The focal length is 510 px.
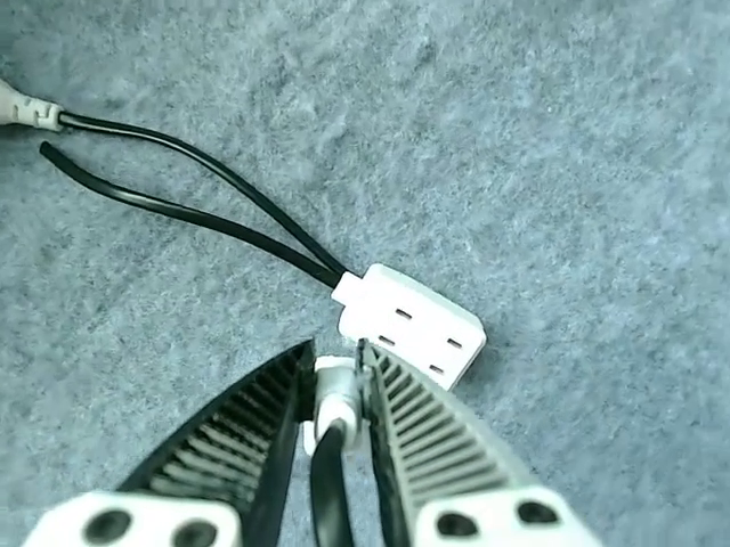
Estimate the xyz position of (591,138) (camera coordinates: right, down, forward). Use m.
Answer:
(0.082, -0.050, 0.187)

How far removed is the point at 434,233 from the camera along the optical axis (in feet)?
0.666

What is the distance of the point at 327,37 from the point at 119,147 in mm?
93

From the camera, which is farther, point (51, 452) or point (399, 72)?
point (51, 452)

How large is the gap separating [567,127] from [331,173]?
0.089 m

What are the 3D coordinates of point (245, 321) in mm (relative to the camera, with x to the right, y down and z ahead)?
(-49, 19, 212)

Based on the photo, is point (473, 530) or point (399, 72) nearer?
point (473, 530)

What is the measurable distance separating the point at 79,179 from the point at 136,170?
0.022 m

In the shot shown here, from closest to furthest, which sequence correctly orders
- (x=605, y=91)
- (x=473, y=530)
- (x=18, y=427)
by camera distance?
(x=473, y=530), (x=605, y=91), (x=18, y=427)

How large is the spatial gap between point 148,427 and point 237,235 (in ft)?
0.329

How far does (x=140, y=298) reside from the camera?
215 millimetres

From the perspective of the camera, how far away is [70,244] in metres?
0.214

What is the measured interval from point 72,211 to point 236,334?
8.3 cm

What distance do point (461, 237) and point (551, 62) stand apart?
0.228ft

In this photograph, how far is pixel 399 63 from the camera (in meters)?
0.189

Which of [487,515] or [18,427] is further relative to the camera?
[18,427]

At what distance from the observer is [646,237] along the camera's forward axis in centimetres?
19.4

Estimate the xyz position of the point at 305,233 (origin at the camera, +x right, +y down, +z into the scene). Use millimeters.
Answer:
(-24, -17, 205)

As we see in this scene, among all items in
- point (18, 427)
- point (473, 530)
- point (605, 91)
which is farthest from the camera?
point (18, 427)

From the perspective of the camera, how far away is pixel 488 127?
0.191 m

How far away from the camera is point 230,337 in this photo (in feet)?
0.705

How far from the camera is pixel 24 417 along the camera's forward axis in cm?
23.7

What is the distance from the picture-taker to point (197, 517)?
72 mm
